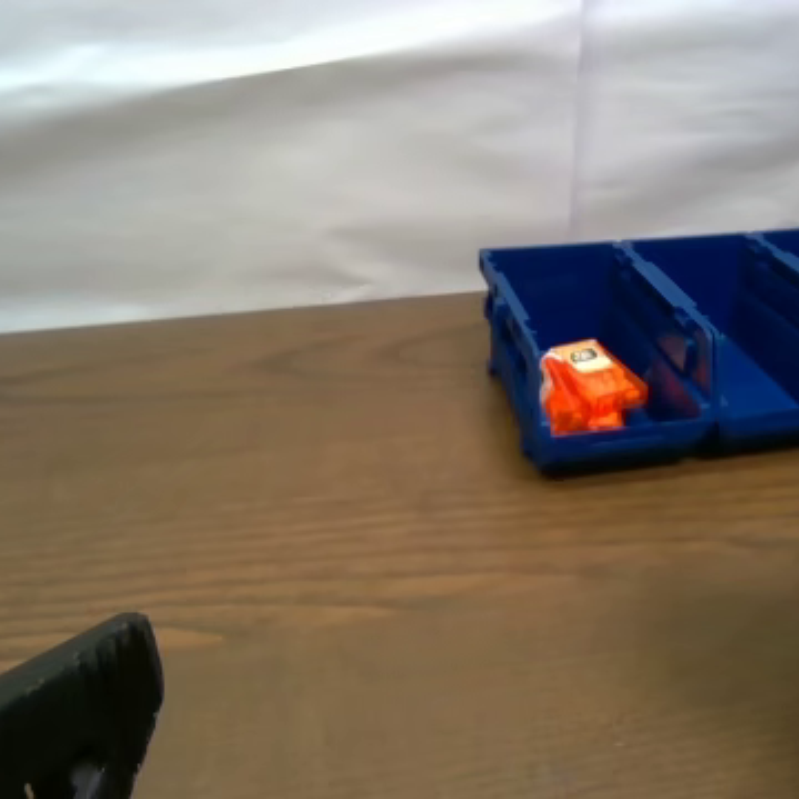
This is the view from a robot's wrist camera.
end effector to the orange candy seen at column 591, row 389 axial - 30.1 cm
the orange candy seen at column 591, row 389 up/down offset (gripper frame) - 10.2 cm down
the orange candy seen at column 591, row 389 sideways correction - 3.8 cm right
